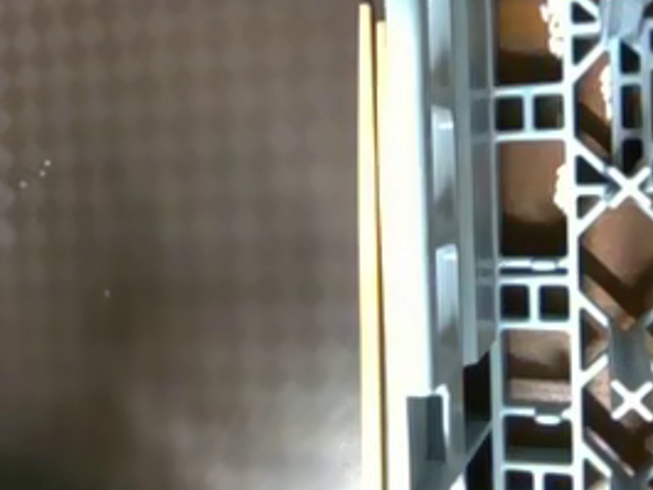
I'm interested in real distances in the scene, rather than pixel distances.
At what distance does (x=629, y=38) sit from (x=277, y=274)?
15.9 centimetres

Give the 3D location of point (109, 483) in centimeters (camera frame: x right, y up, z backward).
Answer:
(-9.7, -10.7, -36.3)

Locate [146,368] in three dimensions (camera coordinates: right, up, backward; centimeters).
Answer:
(-7.8, -5.3, -35.2)

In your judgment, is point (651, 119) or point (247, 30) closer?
point (651, 119)

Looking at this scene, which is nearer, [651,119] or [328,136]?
[651,119]

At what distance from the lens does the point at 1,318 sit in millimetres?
376

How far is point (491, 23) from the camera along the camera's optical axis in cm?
28.1

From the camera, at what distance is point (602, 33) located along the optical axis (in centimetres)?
26.2

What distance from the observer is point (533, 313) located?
281 mm

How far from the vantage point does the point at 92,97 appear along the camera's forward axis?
35.0cm

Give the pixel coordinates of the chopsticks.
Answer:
[370,304]

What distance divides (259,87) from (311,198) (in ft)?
0.16

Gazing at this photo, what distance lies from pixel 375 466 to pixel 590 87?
0.17m

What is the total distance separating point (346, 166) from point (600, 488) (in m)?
0.15

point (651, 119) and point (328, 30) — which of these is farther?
point (328, 30)

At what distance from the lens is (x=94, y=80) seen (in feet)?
1.15

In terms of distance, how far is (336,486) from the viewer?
12.84 inches

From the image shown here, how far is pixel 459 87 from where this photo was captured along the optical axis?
0.24m
